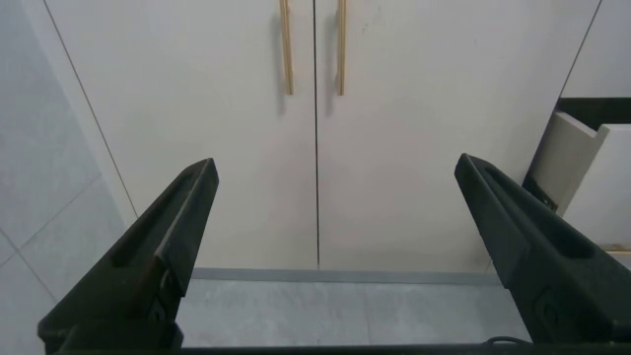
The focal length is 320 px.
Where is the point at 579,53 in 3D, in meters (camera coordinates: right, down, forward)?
(0.392, -0.189, 0.471)

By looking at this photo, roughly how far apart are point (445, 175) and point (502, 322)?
43.9 centimetres

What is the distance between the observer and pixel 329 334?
0.74 metres

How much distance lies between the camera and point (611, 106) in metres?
0.51

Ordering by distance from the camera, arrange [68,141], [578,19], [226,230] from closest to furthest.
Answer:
[578,19]
[68,141]
[226,230]

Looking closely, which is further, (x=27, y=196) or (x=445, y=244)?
(x=445, y=244)

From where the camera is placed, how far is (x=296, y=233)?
0.70 meters

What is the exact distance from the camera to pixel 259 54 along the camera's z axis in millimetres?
487

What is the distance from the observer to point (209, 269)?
2.732ft

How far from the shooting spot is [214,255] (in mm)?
747

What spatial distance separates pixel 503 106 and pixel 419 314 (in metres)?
0.52

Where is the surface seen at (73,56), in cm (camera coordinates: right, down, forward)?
(-37.5, -19.5, 49.9)

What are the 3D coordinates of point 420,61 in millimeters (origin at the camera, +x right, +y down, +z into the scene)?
(161, -182, 485)

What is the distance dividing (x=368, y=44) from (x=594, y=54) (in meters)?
0.34

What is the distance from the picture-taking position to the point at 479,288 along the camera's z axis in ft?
2.74

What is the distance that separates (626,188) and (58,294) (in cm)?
94.1

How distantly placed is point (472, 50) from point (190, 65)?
0.43 metres

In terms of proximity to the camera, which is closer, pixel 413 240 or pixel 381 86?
pixel 381 86

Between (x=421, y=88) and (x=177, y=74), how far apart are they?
0.39 meters

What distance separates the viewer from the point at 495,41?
1.526 feet

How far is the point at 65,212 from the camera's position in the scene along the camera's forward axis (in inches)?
21.66

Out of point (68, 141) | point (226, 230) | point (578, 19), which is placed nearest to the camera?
point (578, 19)

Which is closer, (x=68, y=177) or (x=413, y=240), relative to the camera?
(x=68, y=177)
